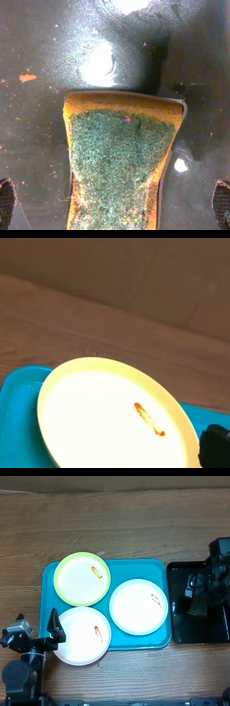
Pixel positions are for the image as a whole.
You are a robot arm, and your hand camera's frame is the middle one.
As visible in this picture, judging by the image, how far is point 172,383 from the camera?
47.3cm

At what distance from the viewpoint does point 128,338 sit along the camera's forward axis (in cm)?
53.8

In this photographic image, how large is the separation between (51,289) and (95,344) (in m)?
0.198

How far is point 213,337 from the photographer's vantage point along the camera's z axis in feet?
2.353

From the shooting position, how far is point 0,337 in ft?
1.270

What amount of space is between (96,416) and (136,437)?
1.98 inches

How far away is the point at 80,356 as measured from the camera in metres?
0.431

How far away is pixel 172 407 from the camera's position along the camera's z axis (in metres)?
0.366

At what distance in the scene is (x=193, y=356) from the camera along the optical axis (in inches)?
23.14

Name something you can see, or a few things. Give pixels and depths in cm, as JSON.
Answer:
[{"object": "yellow-green plate", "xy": [117, 433], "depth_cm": 32.0}]

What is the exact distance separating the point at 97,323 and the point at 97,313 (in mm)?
44

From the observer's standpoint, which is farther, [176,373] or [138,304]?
[138,304]

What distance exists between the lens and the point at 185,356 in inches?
22.46

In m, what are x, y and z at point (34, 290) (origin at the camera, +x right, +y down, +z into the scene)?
(-0.164, -0.128, 0.549)

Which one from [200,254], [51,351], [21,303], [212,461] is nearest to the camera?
[212,461]

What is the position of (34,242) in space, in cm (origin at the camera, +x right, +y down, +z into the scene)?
(-16.4, -22.7, 54.2)

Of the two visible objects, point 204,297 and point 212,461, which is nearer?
point 212,461

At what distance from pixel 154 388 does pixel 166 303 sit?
321 mm
